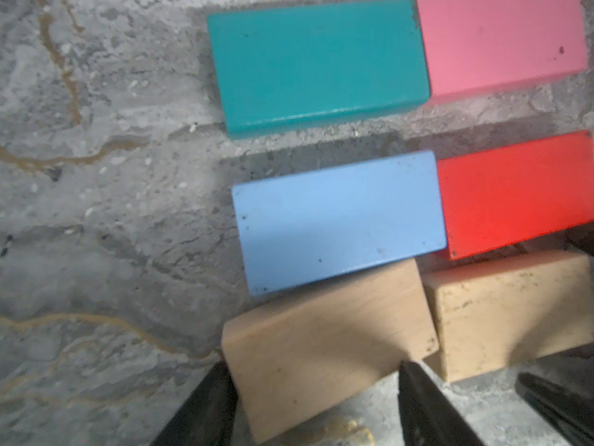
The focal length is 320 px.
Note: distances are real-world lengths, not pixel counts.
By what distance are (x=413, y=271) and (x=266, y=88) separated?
2.50 inches

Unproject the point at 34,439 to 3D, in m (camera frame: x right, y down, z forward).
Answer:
(-0.072, 0.055, 0.096)

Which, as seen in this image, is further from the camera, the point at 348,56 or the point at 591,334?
the point at 591,334

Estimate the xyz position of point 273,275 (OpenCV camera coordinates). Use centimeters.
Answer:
(-0.6, 1.3, 8.6)

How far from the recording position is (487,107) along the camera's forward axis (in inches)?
4.23

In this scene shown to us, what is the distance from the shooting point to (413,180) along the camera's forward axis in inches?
3.54

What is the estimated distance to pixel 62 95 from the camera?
8.9 centimetres

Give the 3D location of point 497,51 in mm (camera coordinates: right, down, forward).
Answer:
(63, -50, 91)

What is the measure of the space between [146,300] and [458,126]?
114 millimetres

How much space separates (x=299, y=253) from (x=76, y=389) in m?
0.07

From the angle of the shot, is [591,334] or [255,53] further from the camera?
[591,334]

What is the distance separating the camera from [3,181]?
0.09m

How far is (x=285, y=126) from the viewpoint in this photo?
87 mm

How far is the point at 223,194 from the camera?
9.7 cm

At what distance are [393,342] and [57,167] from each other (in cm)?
10.4

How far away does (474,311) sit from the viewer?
96mm

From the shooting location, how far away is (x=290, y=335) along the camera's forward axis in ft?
0.28

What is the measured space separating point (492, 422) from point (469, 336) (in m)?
0.05

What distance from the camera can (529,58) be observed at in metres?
0.09

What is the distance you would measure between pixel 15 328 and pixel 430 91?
0.13 metres
